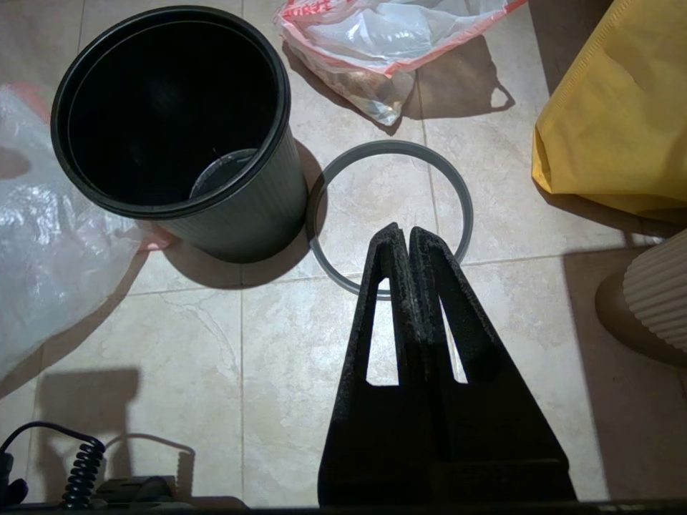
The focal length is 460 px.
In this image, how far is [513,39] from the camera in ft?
2.536

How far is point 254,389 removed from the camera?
2.184ft

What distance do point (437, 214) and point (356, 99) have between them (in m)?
0.221

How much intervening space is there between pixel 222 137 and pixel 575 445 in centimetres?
68.0

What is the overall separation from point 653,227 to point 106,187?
2.453 feet

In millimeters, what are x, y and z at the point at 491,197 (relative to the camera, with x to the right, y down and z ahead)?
(231, -94, 705)

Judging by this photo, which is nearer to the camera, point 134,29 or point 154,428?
point 134,29

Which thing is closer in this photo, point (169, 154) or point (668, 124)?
point (668, 124)

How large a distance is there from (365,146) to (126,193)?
0.363 meters

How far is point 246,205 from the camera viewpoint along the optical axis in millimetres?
518

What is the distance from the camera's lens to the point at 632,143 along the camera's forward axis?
0.522m

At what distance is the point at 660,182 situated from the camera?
20.82 inches

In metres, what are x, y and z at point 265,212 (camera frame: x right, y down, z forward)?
(-0.094, -0.055, 0.570)

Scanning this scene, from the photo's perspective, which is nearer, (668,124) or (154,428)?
(668,124)

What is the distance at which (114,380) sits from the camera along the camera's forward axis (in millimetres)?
692

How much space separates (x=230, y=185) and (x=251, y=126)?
0.901 feet

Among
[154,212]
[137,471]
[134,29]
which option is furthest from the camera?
[137,471]

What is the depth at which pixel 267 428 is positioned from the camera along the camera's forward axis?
2.126 feet

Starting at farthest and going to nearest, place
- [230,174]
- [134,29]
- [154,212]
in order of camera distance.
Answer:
[230,174], [134,29], [154,212]

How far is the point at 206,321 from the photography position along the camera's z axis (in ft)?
2.304

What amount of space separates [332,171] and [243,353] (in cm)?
31.4

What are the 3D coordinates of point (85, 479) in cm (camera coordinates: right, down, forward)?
(-21.9, 19.0, 40.2)

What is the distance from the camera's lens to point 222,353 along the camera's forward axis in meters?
0.685
